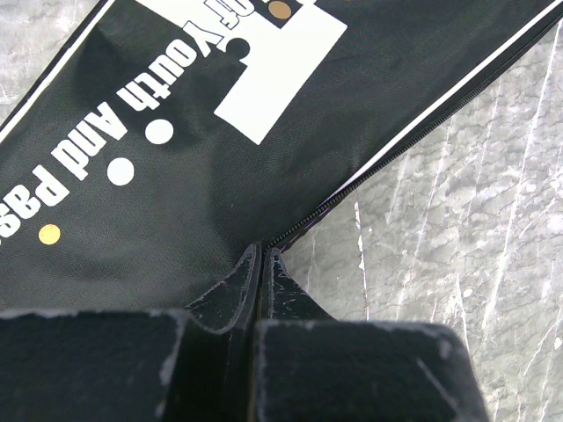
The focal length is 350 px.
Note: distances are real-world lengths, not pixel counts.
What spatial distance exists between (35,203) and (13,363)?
0.169 m

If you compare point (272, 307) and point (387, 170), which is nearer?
point (272, 307)

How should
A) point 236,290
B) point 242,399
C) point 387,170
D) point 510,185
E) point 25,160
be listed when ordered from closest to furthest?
point 242,399, point 236,290, point 25,160, point 387,170, point 510,185

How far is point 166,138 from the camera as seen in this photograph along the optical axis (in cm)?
17.7

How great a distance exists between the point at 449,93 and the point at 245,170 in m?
0.139

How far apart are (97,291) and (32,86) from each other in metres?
0.110

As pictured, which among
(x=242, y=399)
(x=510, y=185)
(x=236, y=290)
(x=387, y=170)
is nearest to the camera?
(x=242, y=399)

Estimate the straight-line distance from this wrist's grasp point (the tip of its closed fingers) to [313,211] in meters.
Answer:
0.055

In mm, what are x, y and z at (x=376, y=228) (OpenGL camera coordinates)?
(65, -10, -233)

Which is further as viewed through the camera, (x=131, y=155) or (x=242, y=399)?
(x=131, y=155)

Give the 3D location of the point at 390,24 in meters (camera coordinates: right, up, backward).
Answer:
(0.067, 0.116, -0.209)

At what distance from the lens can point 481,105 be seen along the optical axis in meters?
0.251

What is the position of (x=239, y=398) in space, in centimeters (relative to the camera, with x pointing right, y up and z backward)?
(-0.8, -3.7, -6.8)

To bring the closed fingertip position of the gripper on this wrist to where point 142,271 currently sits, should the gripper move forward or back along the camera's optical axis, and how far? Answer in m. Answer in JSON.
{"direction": "forward", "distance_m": 0.023}

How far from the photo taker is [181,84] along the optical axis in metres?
0.178

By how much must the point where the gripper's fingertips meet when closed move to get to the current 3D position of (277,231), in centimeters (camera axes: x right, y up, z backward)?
(0.4, 0.8, -4.0)

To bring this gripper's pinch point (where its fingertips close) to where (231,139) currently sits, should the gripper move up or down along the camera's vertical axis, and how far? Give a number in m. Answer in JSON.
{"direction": "up", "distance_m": 0.057}

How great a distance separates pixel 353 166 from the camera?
0.199 meters

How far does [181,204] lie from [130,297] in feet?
0.175

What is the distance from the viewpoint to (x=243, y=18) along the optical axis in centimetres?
18.7

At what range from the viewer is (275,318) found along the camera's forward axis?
76mm

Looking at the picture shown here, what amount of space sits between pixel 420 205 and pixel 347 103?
0.094 metres

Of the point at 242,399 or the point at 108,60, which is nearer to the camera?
the point at 242,399

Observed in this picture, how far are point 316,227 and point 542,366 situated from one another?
0.234m

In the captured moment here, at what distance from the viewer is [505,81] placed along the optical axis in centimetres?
25.6

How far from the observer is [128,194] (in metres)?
0.173

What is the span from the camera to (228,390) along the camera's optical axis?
0.061m
